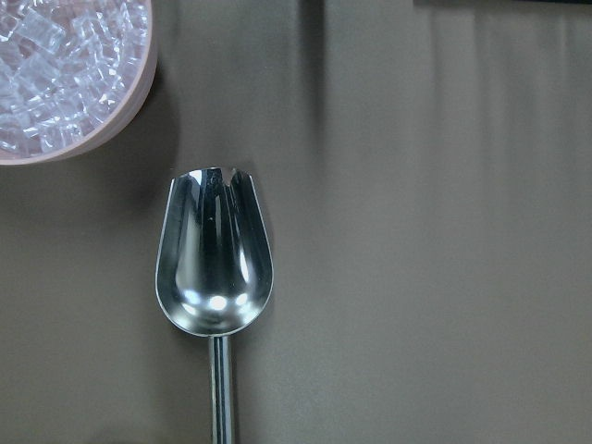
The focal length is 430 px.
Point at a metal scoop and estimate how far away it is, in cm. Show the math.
Pixel: (215, 270)
Edge pixels: (161, 305), (265, 305)
Size in pixels = 265 − 161 = 104 px
Physical size ≈ 8.6 cm
Depth = focal length × physical size / size in pixels = 430 × 8.6 / 104 = 35.6 cm
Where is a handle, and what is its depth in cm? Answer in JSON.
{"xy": [220, 365], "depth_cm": 35.1}
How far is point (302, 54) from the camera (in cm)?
40.3
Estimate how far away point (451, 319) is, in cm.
40.2
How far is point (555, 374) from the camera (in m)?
0.40
